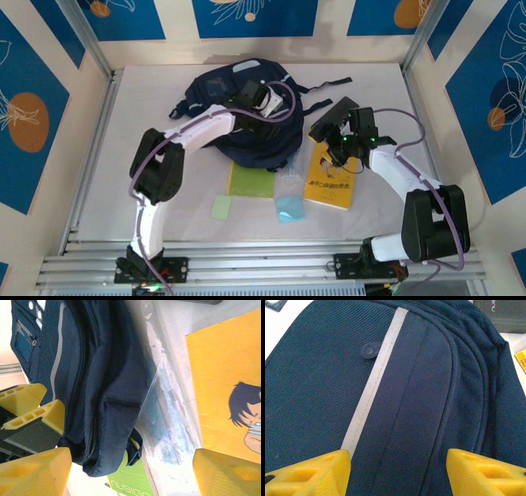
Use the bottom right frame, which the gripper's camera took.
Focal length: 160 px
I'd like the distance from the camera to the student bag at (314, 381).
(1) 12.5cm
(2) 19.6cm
1
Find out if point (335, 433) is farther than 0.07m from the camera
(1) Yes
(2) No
1
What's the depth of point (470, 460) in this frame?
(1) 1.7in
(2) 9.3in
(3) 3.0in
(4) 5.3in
3
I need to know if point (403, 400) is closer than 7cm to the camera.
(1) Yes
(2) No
2
